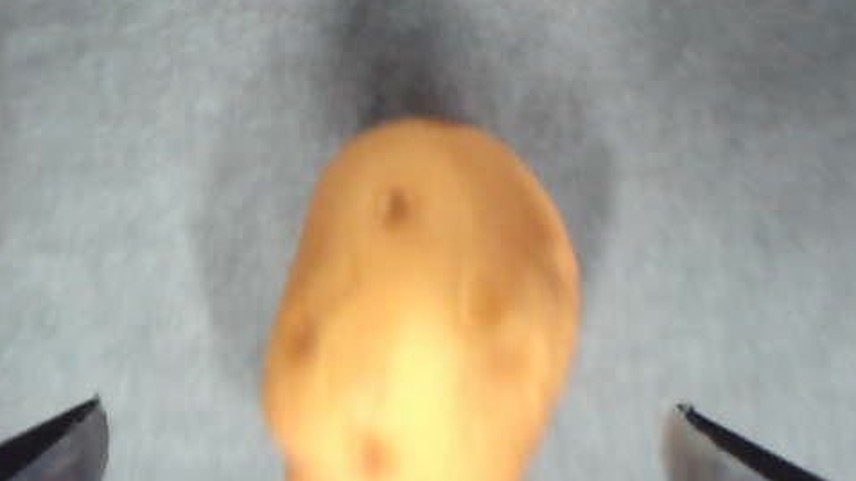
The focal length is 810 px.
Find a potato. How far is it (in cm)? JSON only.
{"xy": [424, 338], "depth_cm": 15.8}
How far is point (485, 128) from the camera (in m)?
0.20
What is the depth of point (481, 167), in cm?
16.7
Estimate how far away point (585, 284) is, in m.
0.21
